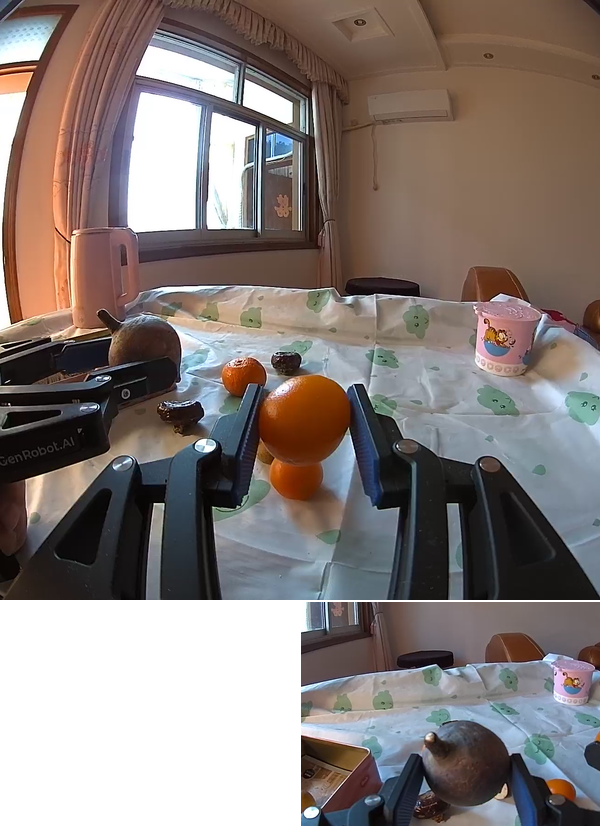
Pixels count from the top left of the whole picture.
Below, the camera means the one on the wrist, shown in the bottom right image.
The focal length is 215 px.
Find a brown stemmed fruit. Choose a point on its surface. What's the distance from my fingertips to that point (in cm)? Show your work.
Where the fingertips would meet: pixel (464, 760), depth ≈ 13.1 cm
Brown stemmed fruit: pixel (466, 763), depth ≈ 9.7 cm
Ahead = object depth - fingertip depth = 9.7 - 13.1 = -3.4 cm
Right of the fingertips ≈ 0.1 cm
Down from the fingertips ≈ -0.8 cm
Total distance = √(ahead² + right² + down²) = √((-3.4)² + 0.1² + (-0.8)²) = 3.5 cm
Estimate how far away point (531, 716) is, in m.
0.385
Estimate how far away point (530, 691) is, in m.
0.493
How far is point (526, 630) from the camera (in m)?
2.402
